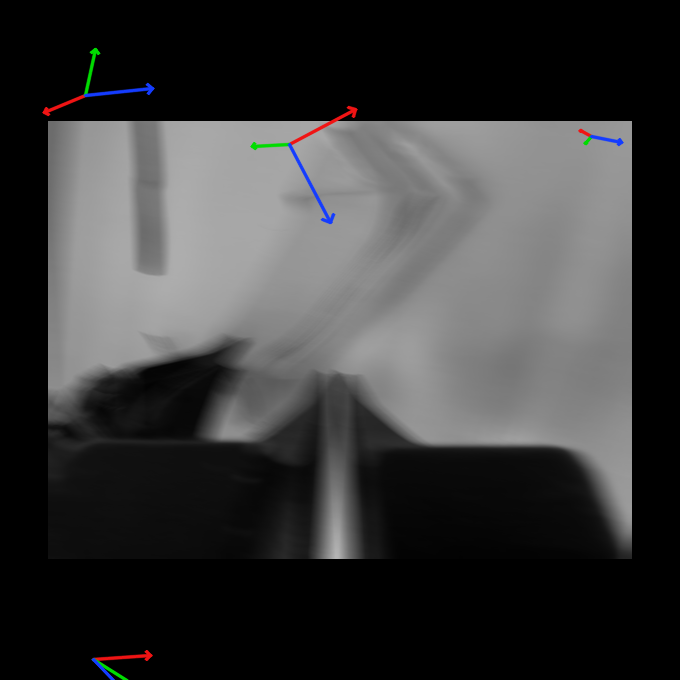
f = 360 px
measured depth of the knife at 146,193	405 mm
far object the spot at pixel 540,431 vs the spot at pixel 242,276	the spot at pixel 242,276
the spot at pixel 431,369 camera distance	216 mm
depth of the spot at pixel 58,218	598 mm
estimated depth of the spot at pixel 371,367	242 mm
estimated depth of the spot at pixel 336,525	113 mm
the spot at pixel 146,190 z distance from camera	404 mm
